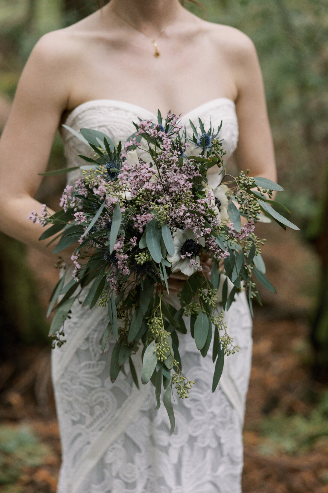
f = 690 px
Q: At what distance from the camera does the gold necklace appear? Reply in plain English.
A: Its depth is about 1.153 m.
